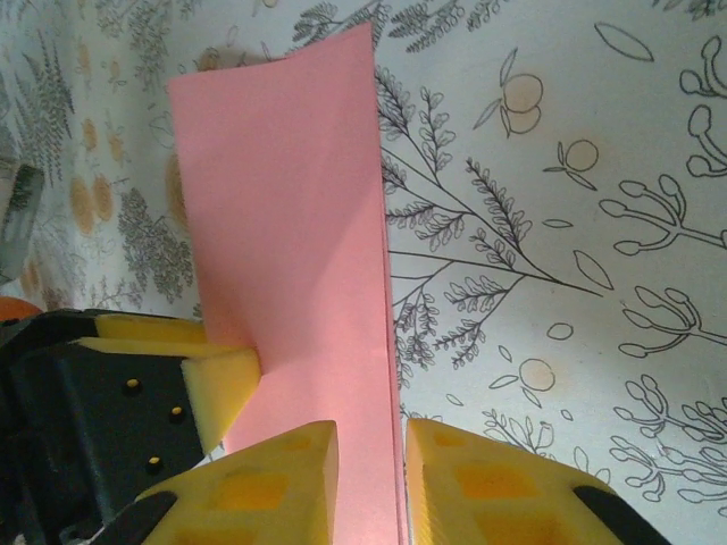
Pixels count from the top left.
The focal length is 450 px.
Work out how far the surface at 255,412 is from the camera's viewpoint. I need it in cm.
Close to 19.6 centimeters.

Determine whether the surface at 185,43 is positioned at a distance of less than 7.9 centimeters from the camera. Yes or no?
No

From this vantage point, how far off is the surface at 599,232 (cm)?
About 9.8 centimeters from the camera.

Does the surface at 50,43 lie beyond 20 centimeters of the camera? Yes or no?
Yes

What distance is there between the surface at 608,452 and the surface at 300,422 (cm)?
Approximately 11.7 centimeters.

